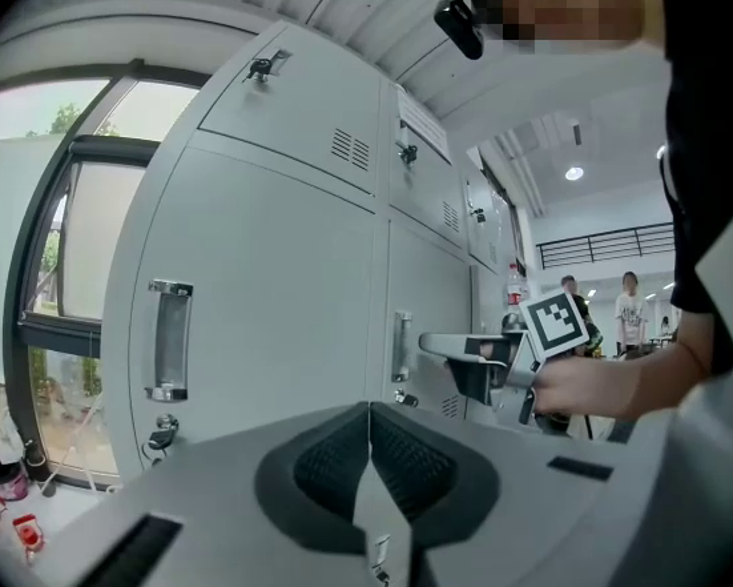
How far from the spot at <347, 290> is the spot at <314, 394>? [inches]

5.2 inches.

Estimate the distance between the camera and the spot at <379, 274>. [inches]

11.5 inches.

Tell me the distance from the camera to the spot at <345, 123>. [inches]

11.2 inches.

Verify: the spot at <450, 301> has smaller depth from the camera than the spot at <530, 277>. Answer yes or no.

Yes.

